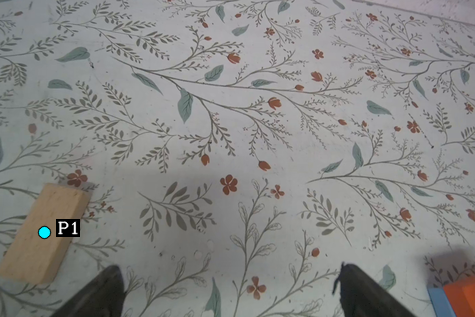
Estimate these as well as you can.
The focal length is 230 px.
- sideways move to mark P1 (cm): 13 to the left
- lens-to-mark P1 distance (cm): 16
